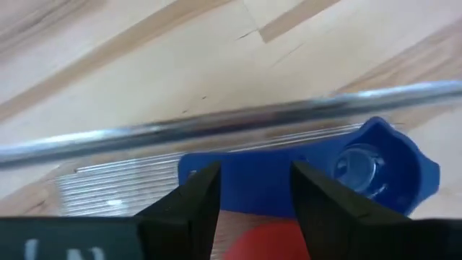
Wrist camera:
How far past the fingertips, in the pointing direction, is the dark blue measuring cup located at (371, 158) in mm? Just the number.
Answer:
11
Tell me whether the dark blue measuring cup located at (371, 158) is left or right of the end effector.
Answer:
right
